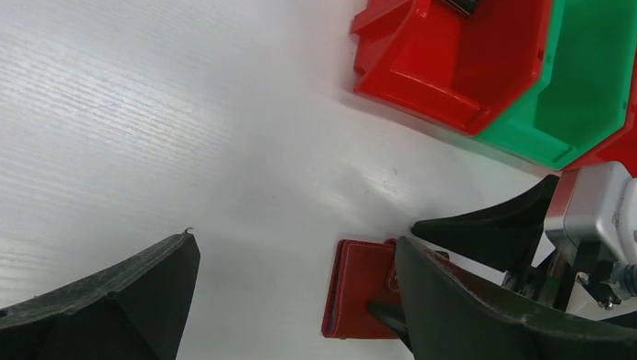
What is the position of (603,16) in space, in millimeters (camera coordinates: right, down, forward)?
(263, -150, 378)

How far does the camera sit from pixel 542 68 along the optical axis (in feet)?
0.96

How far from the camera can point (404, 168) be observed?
338mm

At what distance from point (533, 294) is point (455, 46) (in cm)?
22.8

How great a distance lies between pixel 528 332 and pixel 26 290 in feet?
0.82

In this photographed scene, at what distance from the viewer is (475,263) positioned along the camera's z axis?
37.7 cm

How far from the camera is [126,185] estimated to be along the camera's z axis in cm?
23.6

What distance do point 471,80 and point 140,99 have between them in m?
0.26

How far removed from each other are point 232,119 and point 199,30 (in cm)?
5.9

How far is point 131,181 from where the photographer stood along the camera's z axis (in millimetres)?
237

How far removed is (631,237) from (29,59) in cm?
30.4

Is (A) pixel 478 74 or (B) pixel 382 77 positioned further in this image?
(A) pixel 478 74

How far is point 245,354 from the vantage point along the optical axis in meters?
0.27

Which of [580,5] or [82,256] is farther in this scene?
[580,5]

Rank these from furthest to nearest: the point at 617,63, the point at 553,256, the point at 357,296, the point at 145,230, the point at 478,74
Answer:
the point at 617,63
the point at 478,74
the point at 357,296
the point at 145,230
the point at 553,256

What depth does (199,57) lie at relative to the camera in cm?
25.6

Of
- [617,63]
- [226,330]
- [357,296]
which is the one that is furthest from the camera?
[617,63]

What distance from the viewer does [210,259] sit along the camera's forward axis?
260mm

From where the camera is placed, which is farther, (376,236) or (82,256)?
(376,236)

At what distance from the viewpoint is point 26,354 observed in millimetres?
58

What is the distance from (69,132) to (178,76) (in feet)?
0.24

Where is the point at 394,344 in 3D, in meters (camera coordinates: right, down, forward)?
(0.066, 0.142, 0.337)

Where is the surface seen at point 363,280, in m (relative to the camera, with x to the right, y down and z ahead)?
(0.035, 0.079, 0.306)
